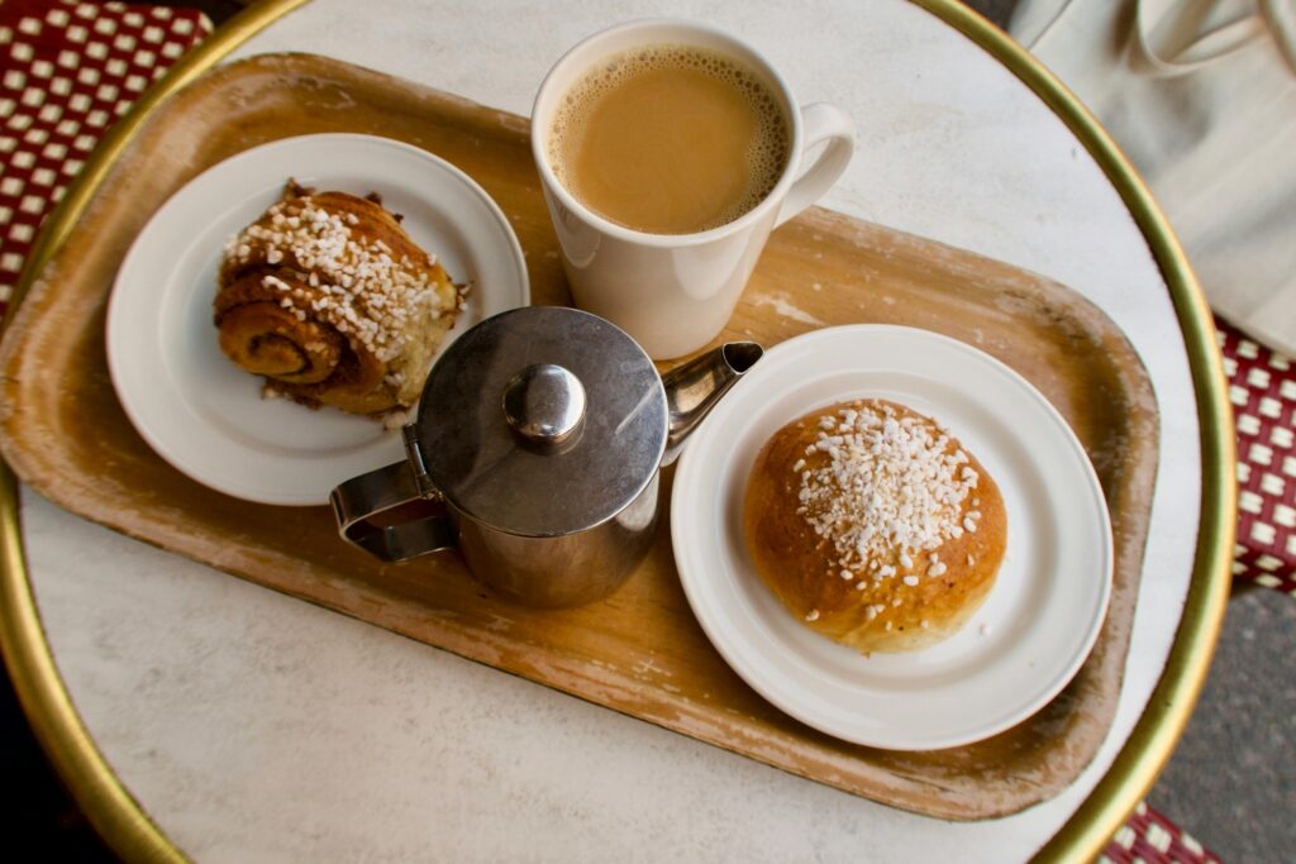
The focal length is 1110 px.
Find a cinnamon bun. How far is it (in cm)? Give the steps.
Location: (333, 302)
Opposite edges: (227, 246), (432, 357)
Size in the image = sqrt((432 - 227)^2 + (357 - 246)^2) = 233 px
True size: about 9.2 cm
Depth = focal length * true size / size in the image = 1110 * 9.2 / 233 = 43.8 cm
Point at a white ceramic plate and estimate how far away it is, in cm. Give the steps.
Location: (1018, 601)
Opposite edges: (714, 415), (1080, 663)
Size in the image = sqrt((1080 - 714)^2 + (663 - 415)^2) = 442 px
True size: about 17.6 cm
Depth = focal length * true size / size in the image = 1110 * 17.6 / 442 = 44.2 cm
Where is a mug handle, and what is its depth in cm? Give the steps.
Location: (827, 160)
Opposite edges: (776, 227), (839, 108)
Size in the image = sqrt((839 - 776)^2 + (227 - 108)^2) = 135 px
True size: about 5.0 cm
Depth = focal length * true size / size in the image = 1110 * 5.0 / 135 = 41.1 cm
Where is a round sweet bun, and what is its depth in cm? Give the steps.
Location: (875, 526)
Opposite edges: (761, 450), (984, 598)
Size in the image = sqrt((984 - 761)^2 + (598 - 450)^2) = 268 px
True size: about 10.1 cm
Depth = focal length * true size / size in the image = 1110 * 10.1 / 268 = 41.8 cm
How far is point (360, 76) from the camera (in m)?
0.518
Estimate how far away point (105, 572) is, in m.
0.445
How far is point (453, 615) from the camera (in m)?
0.434
